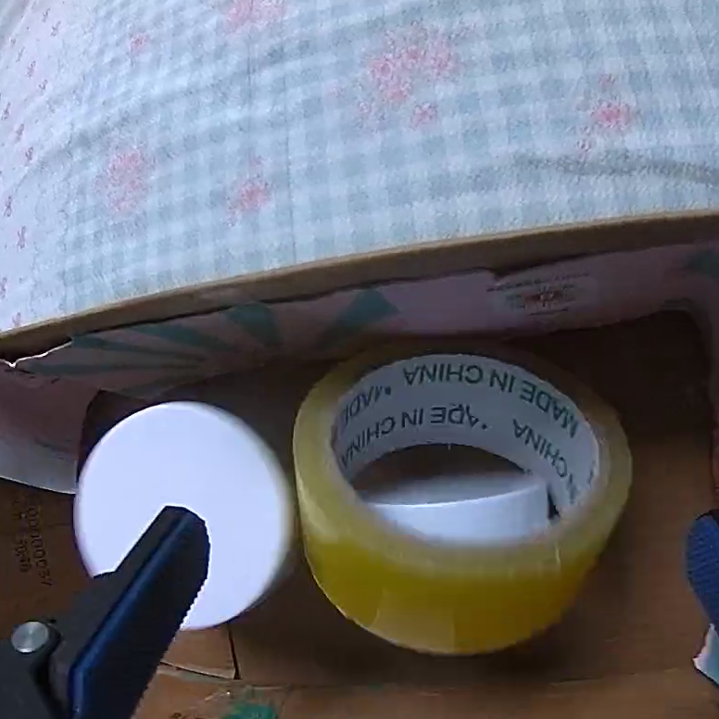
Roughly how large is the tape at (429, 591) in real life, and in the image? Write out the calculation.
True span ≈ 8.8 cm
Edge pixels: (297, 499), (625, 499)
Apparent span = 625 − 297 = 328 px
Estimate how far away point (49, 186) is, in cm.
29.4
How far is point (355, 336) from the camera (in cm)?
18.1
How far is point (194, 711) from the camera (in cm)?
19.1
